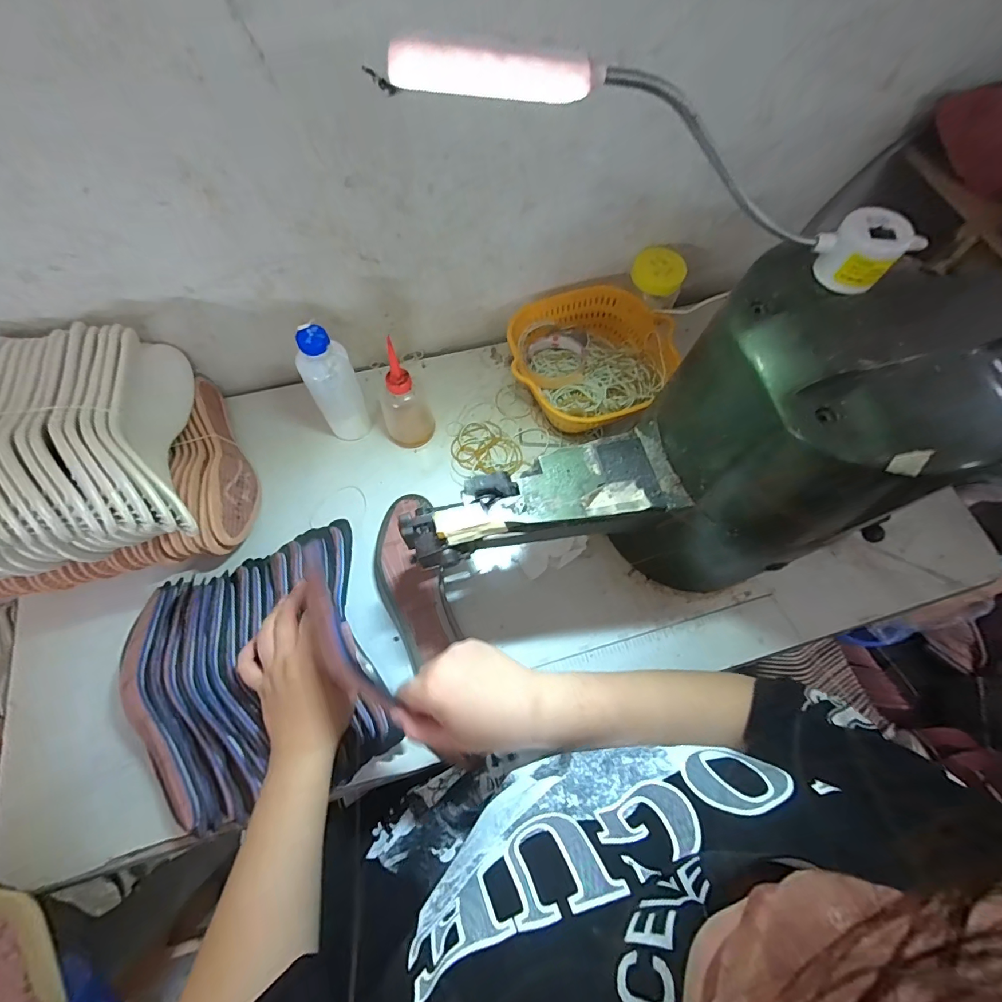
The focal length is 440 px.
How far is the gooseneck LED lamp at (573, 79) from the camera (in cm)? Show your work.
Edges: (392, 41), (889, 269)
True size ≈ 27.9 cm
Apparent size = √((889 - 392)² + (269 - 41)²) = 547 px
Distance = focal length · true size / apparent size = 440 · 27.9 / 547 = 22.4 cm
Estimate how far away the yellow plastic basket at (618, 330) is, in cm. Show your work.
Edges: (511, 359), (680, 359)
True size ≈ 24.0 cm
Apparent size = 680 - 511 = 169 px
Distance = focal length · true size / apparent size = 440 · 24.0 / 169 = 62.5 cm
